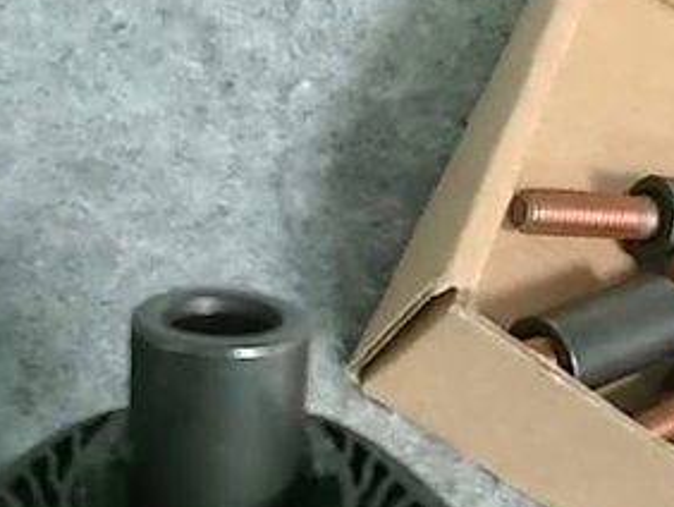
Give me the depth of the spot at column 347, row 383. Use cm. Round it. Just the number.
20
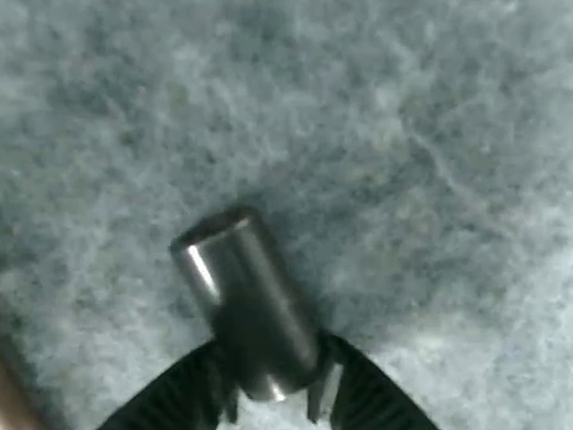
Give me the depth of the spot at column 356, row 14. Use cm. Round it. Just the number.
9
